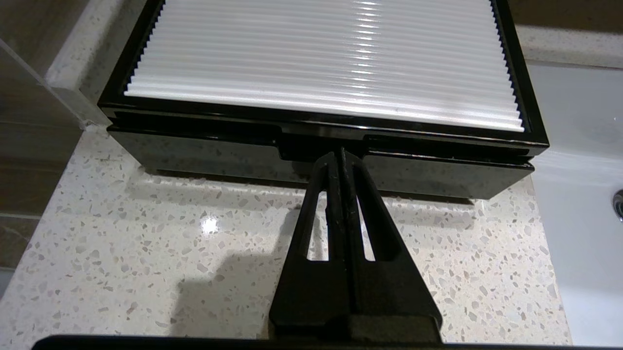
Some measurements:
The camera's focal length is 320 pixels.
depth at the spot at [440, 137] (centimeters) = 14.8
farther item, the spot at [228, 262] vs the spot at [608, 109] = spot at [608, 109]
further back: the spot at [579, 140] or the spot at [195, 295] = spot at [579, 140]
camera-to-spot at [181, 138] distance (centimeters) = 15.5
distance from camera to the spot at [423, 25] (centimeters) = 18.0
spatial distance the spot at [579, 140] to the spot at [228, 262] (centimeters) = 38.9
